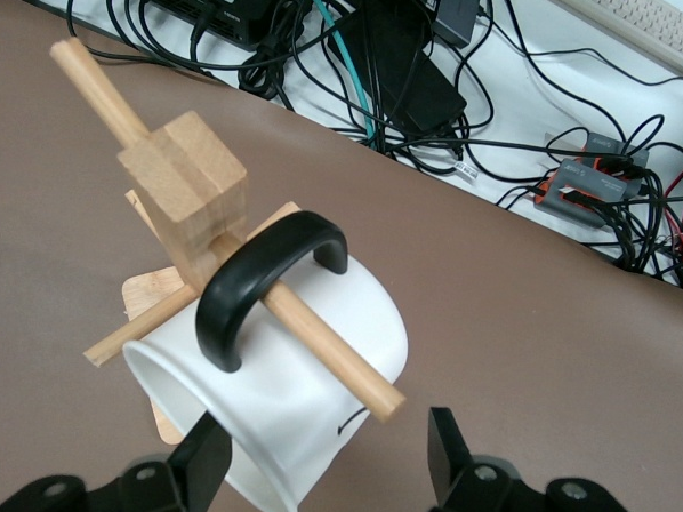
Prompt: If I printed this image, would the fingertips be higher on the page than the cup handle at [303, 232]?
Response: No.

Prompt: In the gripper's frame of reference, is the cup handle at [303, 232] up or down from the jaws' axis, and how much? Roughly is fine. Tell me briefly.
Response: A correction of 0.08 m up.

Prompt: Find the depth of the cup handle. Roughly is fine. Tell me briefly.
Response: About 0.14 m.

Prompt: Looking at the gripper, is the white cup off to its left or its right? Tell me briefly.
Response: That's left.

